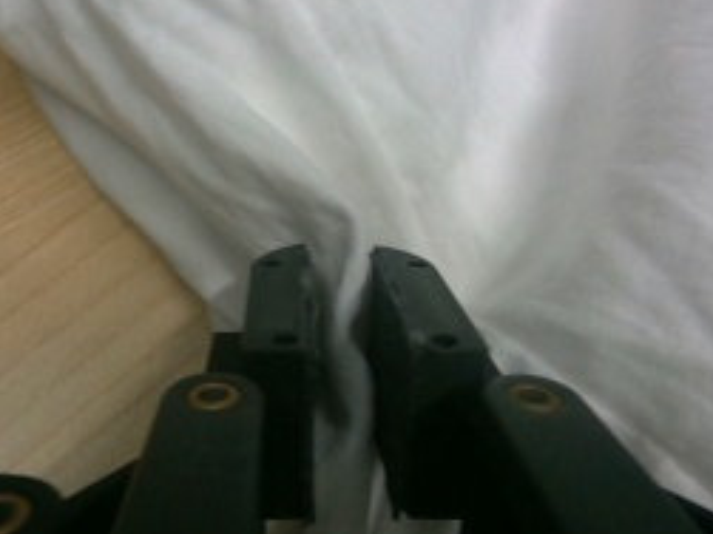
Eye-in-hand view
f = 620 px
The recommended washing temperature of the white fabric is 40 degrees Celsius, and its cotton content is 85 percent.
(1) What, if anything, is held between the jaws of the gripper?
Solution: A fold of white cloth
(2) is the white cloth at [558, 112] further away than 30 centimeters from cam
(Y/N)
Solution: N.
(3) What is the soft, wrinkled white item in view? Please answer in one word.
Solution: Cloth
(4) distance camera the spot at pixel [450, 404]
In centimeters, please.
Solution: About 7.6 centimeters.
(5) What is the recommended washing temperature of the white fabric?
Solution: The recommended washing temperature of the white fabric is 40 degrees Celsius.
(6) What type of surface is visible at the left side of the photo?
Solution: A light wooden surface
